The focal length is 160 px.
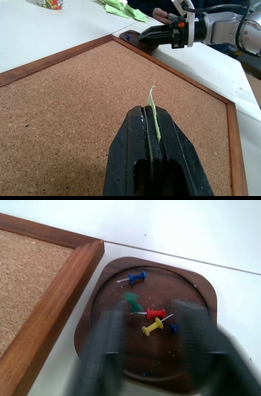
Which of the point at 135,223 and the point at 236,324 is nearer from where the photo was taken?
the point at 236,324

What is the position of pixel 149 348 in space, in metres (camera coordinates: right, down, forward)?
(0.015, 0.035, 0.110)

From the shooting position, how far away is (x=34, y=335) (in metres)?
0.100

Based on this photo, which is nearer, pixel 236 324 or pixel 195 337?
pixel 195 337

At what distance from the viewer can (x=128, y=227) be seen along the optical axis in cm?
18.0

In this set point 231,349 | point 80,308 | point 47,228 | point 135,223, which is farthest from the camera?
point 135,223

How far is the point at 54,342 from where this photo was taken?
0.108m

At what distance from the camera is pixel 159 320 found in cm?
11.9

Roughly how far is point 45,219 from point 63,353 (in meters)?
0.150

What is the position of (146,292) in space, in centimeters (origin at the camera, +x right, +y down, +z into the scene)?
(1.5, -0.4, 13.2)

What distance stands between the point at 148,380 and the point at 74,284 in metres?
0.084

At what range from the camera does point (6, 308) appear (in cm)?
11.1

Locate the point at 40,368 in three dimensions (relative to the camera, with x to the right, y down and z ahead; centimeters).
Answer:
(-5.5, 4.4, 9.9)

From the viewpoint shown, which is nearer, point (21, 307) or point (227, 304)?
point (21, 307)

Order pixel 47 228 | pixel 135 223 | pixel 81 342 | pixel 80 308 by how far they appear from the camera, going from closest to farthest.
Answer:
1. pixel 81 342
2. pixel 80 308
3. pixel 47 228
4. pixel 135 223

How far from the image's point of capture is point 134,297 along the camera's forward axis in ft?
0.421

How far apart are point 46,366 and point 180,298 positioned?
10.8 cm

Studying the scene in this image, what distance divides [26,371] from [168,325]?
3.72 inches

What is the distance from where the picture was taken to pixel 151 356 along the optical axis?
4.21 inches

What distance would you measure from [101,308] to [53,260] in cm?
6.2

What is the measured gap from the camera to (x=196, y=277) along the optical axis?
14.2cm

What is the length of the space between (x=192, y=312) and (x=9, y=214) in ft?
0.700

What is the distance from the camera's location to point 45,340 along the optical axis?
9.9 centimetres
